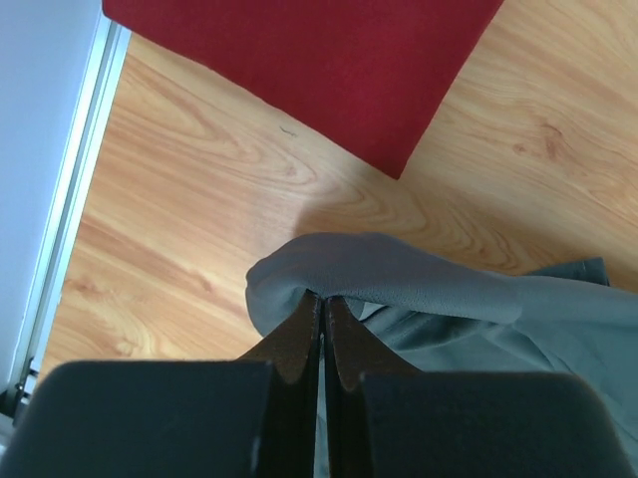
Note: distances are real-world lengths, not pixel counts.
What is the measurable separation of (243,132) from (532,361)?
0.912 feet

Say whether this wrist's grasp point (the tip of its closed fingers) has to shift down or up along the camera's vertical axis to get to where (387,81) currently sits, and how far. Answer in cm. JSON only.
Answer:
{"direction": "up", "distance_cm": 11.4}

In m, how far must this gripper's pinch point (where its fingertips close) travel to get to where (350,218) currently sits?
0.139

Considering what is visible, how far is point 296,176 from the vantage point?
0.279 meters

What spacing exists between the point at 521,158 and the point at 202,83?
8.80 inches

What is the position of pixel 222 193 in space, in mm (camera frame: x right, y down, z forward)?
(-76, -36, 288)

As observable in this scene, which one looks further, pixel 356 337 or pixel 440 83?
pixel 440 83

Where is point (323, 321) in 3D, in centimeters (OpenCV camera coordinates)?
(-0.1, 2.2, 10.9)

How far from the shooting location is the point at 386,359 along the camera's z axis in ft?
0.262

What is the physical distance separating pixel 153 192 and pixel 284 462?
0.283m

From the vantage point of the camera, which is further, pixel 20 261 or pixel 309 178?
pixel 20 261

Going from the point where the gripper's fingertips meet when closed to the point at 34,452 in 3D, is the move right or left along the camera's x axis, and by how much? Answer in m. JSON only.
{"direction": "left", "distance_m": 0.021}

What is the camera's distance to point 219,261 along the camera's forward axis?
0.303m

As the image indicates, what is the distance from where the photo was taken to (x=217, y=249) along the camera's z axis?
300 millimetres

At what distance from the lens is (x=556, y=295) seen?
262mm

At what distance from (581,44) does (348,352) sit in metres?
0.260

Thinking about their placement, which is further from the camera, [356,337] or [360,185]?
[360,185]

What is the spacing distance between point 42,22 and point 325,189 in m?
0.217

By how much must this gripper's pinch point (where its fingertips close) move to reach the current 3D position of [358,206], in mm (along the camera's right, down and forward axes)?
(24, -46, 130)

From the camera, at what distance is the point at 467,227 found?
0.274 m

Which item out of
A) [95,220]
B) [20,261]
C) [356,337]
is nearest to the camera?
[356,337]

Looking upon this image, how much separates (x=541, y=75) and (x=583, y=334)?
18.4 centimetres

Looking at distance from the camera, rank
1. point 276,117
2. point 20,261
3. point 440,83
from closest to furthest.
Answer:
point 440,83
point 276,117
point 20,261

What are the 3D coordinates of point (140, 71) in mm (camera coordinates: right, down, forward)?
(-131, -121, 272)

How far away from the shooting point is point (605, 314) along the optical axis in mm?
266

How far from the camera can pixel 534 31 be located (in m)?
0.237

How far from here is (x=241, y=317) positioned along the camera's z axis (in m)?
0.313
